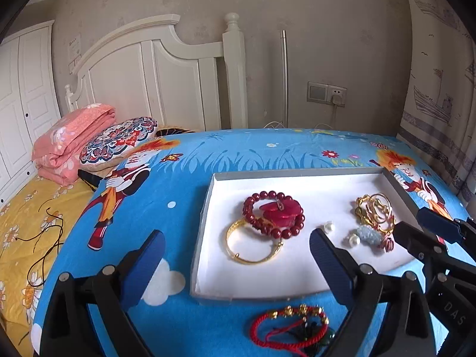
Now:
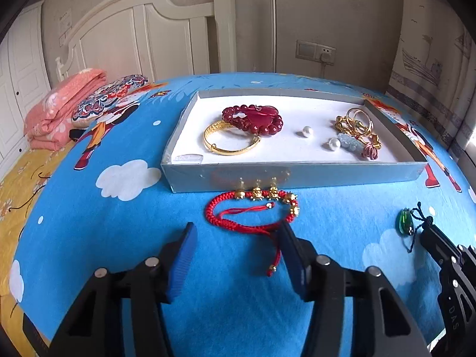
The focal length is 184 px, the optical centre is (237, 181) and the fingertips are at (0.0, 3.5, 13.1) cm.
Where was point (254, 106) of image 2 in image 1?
[275, 195]
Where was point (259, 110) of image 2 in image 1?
[282, 208]
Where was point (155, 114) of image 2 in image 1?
[168, 191]
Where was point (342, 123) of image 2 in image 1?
[362, 207]
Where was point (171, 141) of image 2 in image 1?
[196, 258]
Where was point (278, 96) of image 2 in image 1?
[298, 177]
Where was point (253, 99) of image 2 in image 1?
[273, 183]
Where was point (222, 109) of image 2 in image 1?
[242, 202]
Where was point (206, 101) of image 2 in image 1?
[224, 184]
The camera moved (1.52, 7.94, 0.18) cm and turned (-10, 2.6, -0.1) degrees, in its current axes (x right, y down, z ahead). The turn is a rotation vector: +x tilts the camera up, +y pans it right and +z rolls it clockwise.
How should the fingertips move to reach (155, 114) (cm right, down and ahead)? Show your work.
Same point in image 1: (168, 191)
Lens distortion: too large to triangulate
Depth by eye ≈ 27.6 cm
Right of the camera ≈ -13.9 cm
Down from the camera ≈ -11.3 cm
From the fingertips = (right, down, depth) − fingertips = (-13.9, -11.3, 27.6) − (0.0, 3.5, 13.1) = (-13.9, -14.8, 14.5) cm
Would closing now pinch that exact spot? no
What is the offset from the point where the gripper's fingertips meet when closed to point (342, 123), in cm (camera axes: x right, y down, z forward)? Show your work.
Same point in image 1: (362, 207)
Lens distortion: too large to triangulate
Depth by eye ≈ 22.1 cm
Right of the camera ≈ 14.9 cm
Down from the camera ≈ -8.2 cm
From the fingertips = (right, down, depth) − fingertips = (14.9, -8.2, 22.1) − (0.0, 3.5, 13.1) = (14.9, -11.7, 9.0) cm
Would closing now pinch that exact spot? no
